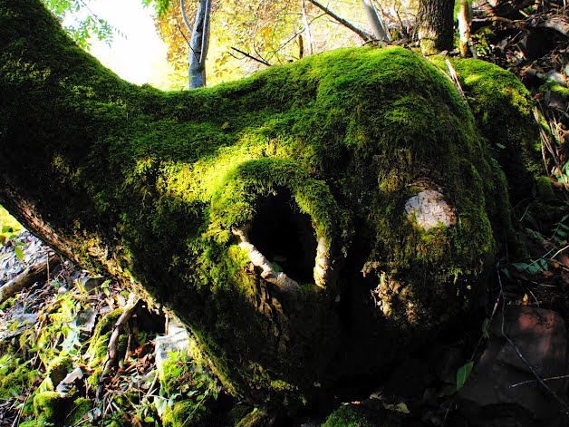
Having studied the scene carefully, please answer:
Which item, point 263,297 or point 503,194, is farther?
point 503,194

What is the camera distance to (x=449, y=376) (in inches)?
88.5

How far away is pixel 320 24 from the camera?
12.4m

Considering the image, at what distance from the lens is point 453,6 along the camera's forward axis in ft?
12.8

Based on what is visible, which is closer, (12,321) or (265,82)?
(265,82)

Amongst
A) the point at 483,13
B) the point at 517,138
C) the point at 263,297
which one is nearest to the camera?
the point at 263,297

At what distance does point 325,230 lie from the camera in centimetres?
208

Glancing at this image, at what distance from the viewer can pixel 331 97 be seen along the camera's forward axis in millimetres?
2617

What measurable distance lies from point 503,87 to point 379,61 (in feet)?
4.08

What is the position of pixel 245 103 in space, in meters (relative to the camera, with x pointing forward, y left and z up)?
(2.90, 0.24, 0.69)

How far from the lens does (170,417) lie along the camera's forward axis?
297 centimetres

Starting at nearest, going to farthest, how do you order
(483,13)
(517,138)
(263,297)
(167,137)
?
(263,297)
(167,137)
(517,138)
(483,13)

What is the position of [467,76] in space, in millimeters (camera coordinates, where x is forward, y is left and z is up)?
(3490, -1376, 1031)

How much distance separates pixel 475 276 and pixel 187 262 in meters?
1.37

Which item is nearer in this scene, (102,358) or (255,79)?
(255,79)

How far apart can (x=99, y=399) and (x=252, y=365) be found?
5.61 feet

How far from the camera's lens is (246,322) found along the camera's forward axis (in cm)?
220

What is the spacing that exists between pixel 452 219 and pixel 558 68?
253 cm

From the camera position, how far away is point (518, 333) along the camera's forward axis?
87.0 inches

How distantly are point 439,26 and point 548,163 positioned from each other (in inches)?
62.1

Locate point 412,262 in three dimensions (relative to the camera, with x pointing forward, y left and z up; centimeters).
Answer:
(211, -58, -22)

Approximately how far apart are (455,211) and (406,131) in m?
0.47

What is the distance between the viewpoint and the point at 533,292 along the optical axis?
2453mm
